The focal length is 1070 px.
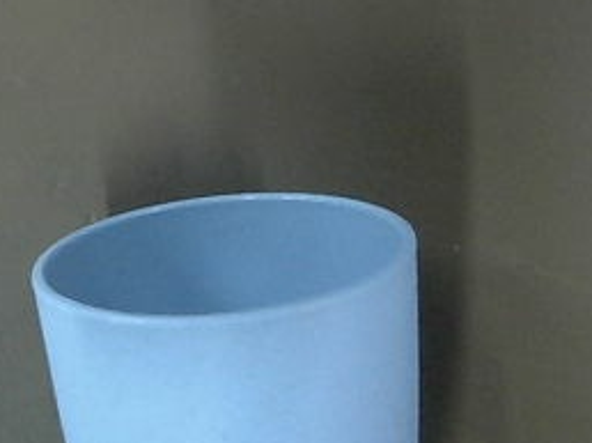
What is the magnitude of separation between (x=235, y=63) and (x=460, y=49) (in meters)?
0.054

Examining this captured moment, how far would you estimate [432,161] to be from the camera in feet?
0.871

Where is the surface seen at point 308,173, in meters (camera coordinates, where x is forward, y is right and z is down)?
(0.260, 0.003, -0.012)

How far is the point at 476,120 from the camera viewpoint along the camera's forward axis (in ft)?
0.872

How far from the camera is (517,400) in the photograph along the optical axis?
0.282 meters

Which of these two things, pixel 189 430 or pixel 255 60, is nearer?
pixel 189 430

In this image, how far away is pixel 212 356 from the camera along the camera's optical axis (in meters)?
0.191

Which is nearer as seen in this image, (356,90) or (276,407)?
(276,407)

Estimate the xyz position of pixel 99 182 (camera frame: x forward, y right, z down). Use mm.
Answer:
(249, -46, -9)

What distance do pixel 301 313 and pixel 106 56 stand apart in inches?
3.46

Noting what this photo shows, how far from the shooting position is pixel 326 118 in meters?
0.258

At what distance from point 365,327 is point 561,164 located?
0.094m

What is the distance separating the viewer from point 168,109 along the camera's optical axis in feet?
0.819

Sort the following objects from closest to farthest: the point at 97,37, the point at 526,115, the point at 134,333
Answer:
the point at 134,333 < the point at 97,37 < the point at 526,115

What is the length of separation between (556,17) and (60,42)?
4.68 inches

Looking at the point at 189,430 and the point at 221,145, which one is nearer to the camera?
the point at 189,430

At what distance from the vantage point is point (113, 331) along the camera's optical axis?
7.59 inches

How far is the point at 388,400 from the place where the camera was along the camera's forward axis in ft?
0.696

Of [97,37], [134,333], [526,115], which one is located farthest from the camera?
[526,115]

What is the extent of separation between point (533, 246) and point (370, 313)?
8.6 cm

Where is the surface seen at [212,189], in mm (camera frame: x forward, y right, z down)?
(256, -20, -8)

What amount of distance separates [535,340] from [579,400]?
20 mm

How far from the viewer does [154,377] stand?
0.635ft
